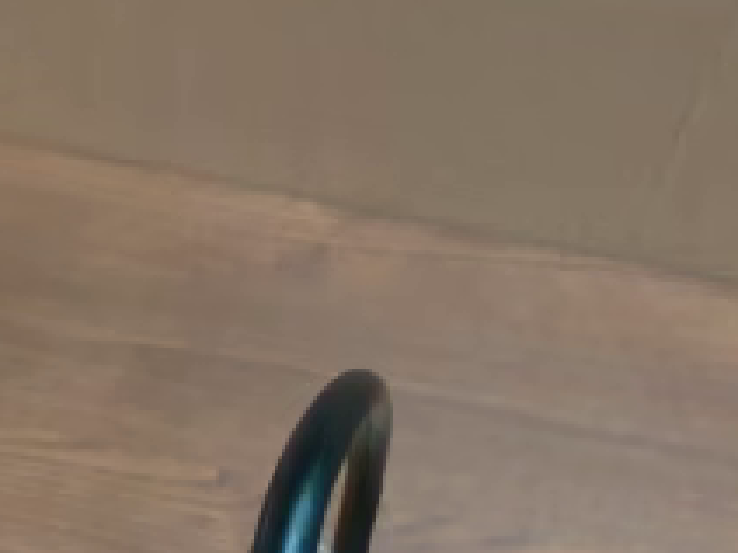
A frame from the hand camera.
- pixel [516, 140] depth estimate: 803 millimeters
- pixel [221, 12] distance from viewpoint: 762 millimeters
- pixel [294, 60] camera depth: 781 millimeters
